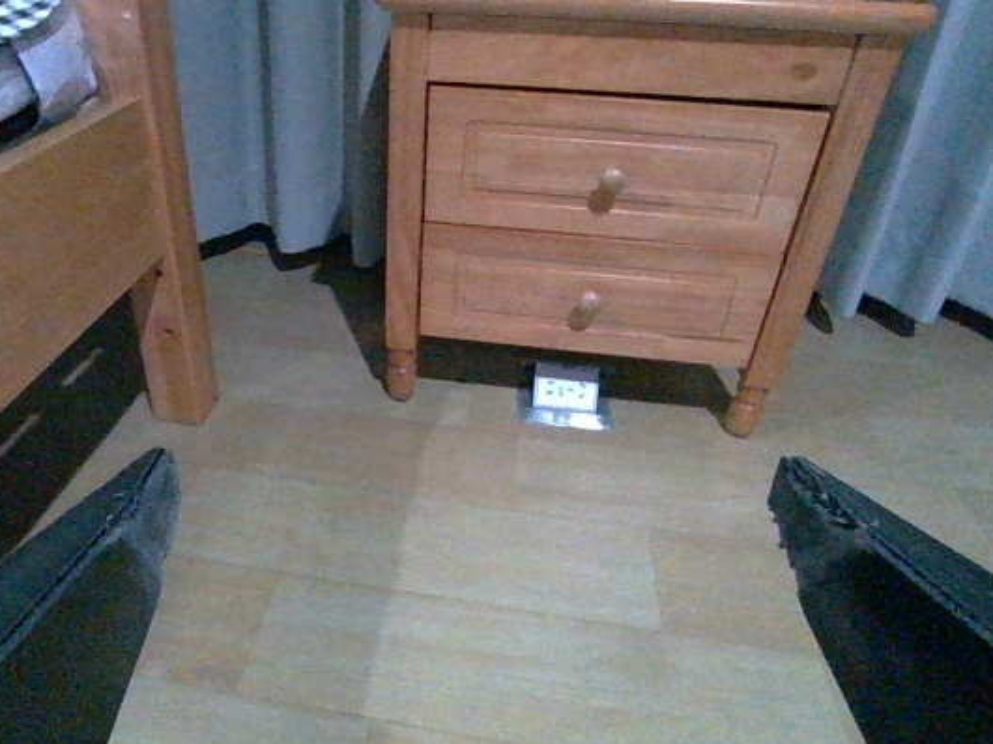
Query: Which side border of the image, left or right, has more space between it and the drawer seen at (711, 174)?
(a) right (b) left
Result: b
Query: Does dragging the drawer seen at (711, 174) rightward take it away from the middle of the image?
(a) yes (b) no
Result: a
